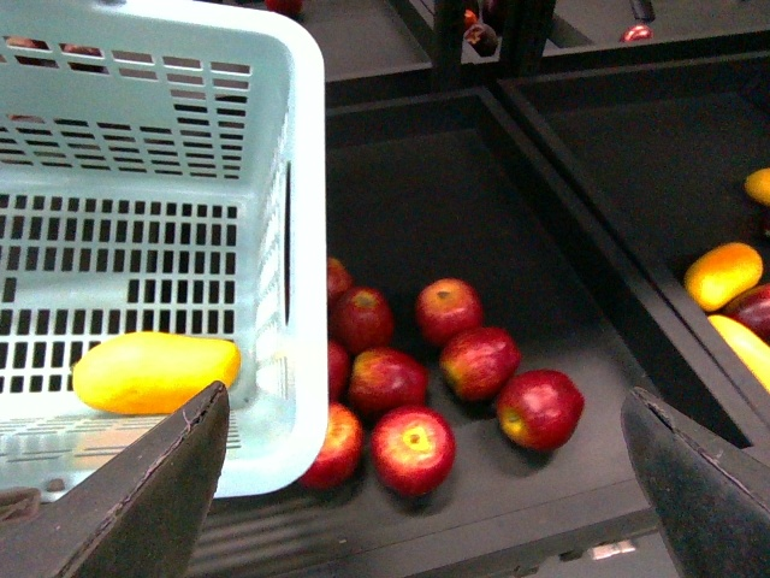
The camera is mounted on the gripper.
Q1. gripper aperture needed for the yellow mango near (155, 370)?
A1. Close to 6.0 cm.

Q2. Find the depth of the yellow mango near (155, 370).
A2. Maybe 34.7 cm.

